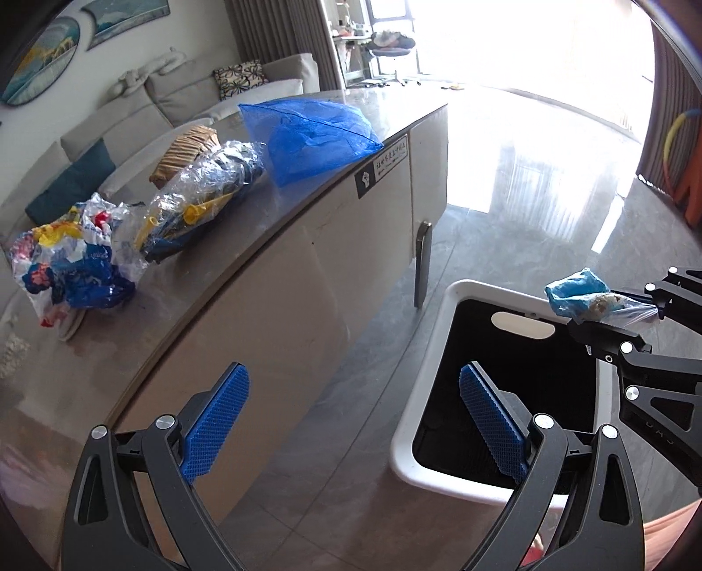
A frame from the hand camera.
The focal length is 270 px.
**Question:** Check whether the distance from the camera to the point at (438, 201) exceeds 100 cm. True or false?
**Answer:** false

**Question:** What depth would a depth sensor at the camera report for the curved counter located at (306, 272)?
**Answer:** 22.3 cm

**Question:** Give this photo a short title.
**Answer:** Robot clearing up crumpled wrappers

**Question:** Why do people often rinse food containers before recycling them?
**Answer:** Rinsing removes leftover food that could cause smells, attract pests or spoil other recyclables.

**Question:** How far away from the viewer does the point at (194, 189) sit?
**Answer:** 14.8 cm

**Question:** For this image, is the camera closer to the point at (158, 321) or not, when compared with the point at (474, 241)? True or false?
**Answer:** true

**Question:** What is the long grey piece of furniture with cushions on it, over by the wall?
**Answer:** A sofa

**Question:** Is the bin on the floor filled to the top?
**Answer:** No, it isn't.

